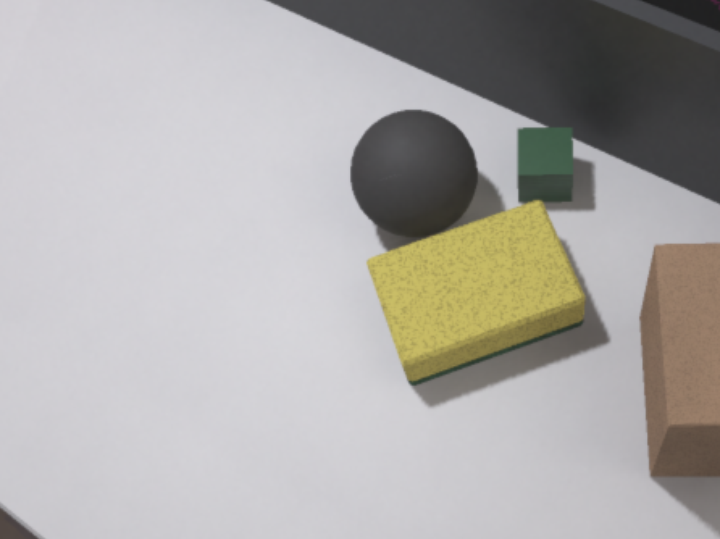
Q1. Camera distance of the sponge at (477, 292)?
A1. 49.0cm

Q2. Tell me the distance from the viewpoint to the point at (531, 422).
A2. 49.1cm

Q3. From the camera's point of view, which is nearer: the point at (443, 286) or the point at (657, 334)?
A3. the point at (657, 334)

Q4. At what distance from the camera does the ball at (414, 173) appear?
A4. 49.2cm

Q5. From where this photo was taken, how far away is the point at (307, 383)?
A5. 52.1cm

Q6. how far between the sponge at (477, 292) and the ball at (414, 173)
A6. 6.6cm

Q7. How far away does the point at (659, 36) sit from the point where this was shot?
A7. 44.1cm

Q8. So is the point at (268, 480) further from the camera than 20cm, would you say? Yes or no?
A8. yes

